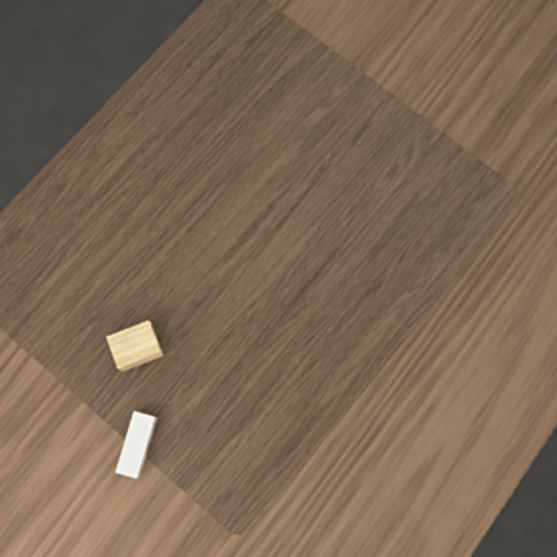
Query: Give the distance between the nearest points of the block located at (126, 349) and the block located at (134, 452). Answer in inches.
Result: roughly 1.8 inches
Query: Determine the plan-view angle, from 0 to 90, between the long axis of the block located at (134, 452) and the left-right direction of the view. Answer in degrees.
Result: roughly 75 degrees
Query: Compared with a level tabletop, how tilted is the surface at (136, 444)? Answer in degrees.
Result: roughly 1 degree
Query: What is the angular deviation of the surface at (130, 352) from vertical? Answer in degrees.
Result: roughly 90 degrees
